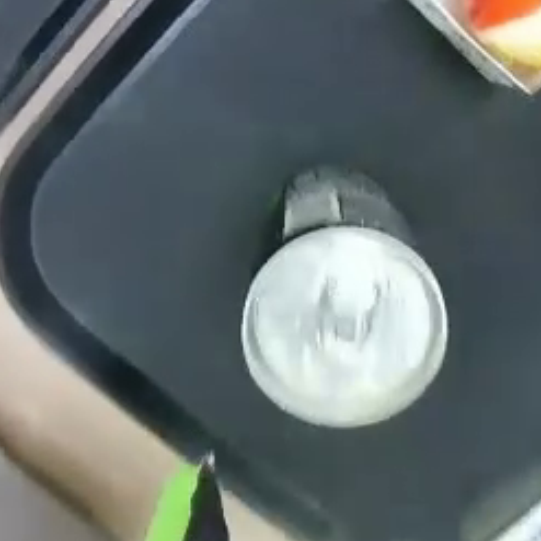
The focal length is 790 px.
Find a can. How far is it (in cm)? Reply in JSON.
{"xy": [342, 309], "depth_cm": 19.6}
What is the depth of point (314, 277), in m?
0.193
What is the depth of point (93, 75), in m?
0.285
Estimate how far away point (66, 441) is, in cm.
33.0
